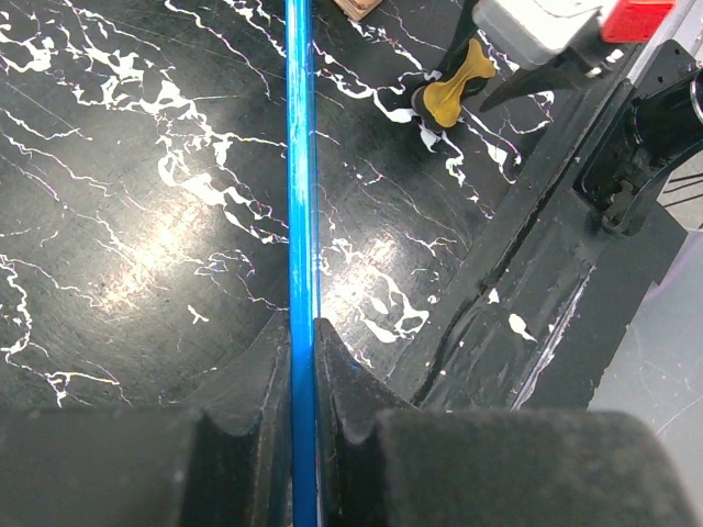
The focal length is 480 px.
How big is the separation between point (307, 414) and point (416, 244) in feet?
0.86

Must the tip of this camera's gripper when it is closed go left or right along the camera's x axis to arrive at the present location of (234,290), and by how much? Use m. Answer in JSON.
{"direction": "left", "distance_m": 0.062}

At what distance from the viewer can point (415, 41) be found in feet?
1.28

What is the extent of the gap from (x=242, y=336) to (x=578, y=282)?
28.0 centimetres

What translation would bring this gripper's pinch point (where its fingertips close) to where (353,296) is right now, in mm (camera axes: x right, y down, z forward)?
(16, 5, 191)

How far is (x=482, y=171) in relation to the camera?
0.39m

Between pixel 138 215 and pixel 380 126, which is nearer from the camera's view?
pixel 138 215

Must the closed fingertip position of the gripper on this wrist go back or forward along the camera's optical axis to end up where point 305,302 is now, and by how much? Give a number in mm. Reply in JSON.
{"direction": "back", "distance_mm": 31}

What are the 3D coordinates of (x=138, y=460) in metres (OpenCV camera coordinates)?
(-0.014, 0.013, 0.030)

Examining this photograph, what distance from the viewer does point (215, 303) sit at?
0.31 m

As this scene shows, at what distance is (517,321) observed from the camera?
0.39 m

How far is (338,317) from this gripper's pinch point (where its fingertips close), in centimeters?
18.6

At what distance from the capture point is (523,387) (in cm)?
37.4

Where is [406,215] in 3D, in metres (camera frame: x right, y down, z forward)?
(0.041, -0.036, 0.364)

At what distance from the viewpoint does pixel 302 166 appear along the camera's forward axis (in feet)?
0.40

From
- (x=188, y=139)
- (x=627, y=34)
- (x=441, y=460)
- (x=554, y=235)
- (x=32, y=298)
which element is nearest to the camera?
(x=441, y=460)

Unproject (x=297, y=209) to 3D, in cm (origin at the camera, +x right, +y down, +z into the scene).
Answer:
(-1.4, -1.4, 12.0)

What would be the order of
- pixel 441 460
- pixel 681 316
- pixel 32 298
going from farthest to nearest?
pixel 681 316, pixel 32 298, pixel 441 460

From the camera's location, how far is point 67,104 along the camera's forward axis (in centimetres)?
29.2

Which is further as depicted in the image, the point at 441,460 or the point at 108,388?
the point at 108,388

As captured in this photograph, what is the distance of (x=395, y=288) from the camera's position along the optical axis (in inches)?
13.84

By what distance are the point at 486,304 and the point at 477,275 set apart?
0.02 m

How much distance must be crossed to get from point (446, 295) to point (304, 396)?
0.27m

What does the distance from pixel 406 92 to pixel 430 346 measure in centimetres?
19.8

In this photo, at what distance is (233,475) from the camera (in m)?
0.05

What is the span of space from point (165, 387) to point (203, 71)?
21.7cm

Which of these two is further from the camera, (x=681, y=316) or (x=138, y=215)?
(x=681, y=316)
